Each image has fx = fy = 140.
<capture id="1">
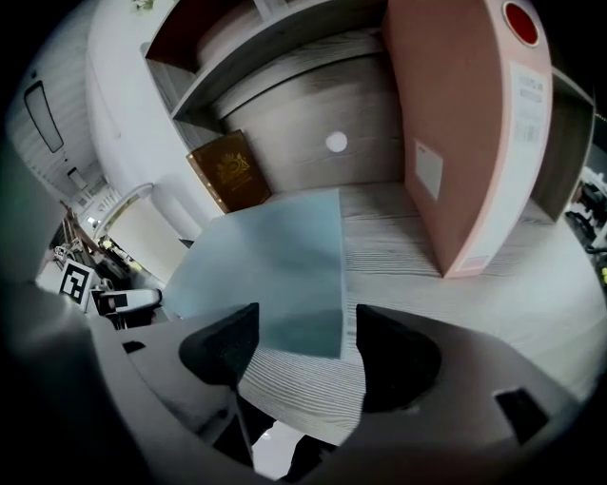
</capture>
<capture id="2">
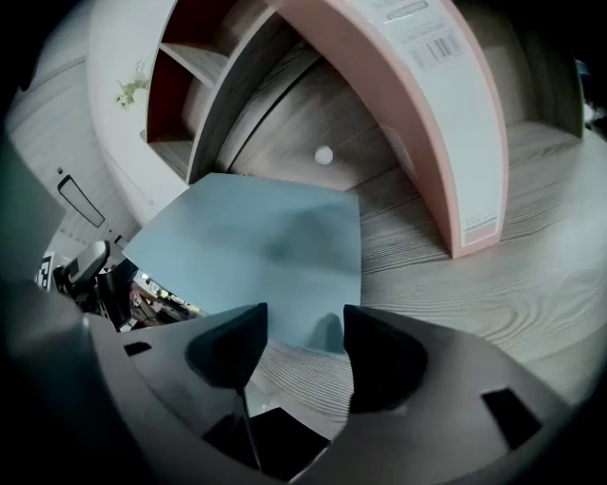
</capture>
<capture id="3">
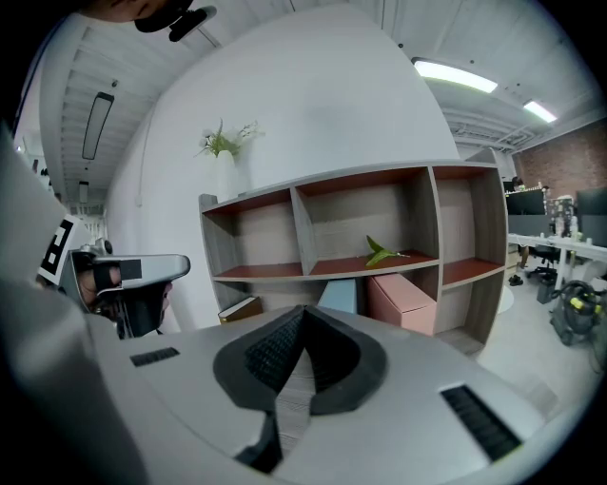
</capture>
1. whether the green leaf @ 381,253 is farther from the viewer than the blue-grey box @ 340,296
yep
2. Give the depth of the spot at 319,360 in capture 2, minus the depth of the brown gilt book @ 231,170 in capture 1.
-18.3cm
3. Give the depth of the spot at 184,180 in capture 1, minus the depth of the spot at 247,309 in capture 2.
51.9cm
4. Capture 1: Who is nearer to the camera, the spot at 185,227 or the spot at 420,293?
the spot at 420,293
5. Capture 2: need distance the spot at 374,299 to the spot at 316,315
roughly 8.9cm
